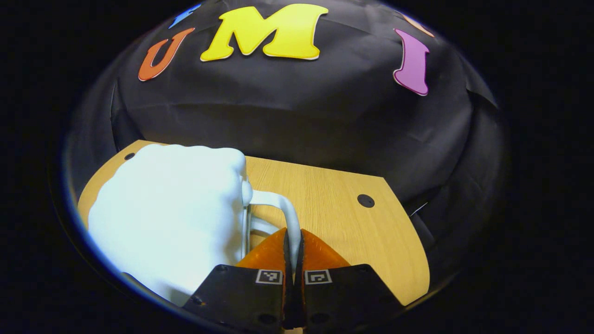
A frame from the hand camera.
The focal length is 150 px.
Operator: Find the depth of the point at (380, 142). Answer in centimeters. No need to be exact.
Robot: Looks like 39 centimeters.
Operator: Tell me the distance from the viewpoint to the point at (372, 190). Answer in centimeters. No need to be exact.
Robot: It's roughly 42 centimeters from the lens.
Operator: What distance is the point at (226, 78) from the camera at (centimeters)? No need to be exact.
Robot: Depth: 30 centimeters.
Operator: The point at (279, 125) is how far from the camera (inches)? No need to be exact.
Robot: Roughly 15 inches from the viewpoint.
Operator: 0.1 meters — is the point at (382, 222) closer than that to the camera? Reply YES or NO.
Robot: NO.
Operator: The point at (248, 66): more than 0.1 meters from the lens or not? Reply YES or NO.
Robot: YES.
